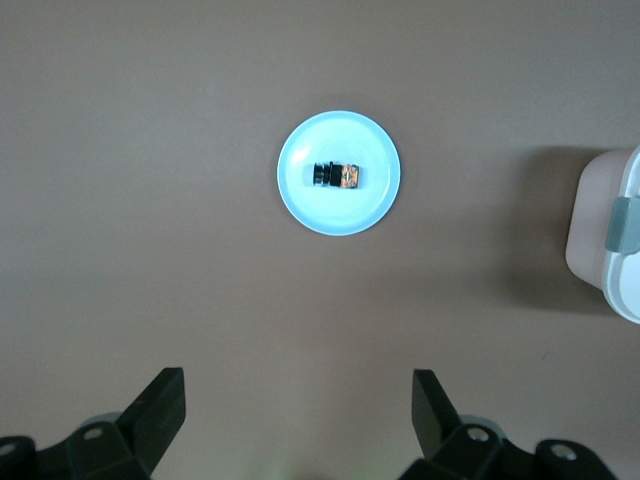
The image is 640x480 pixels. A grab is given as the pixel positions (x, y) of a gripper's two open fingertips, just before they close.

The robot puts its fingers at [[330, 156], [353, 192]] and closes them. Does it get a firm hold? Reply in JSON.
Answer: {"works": true}

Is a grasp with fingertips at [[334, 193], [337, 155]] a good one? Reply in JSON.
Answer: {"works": true}

